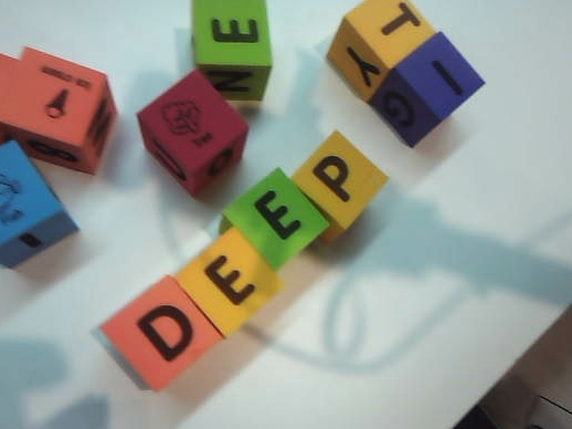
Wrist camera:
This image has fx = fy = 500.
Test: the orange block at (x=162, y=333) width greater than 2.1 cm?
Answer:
yes
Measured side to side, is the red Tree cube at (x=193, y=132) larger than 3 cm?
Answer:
yes
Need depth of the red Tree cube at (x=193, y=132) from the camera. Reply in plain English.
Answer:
Its depth is about 31.9 cm.
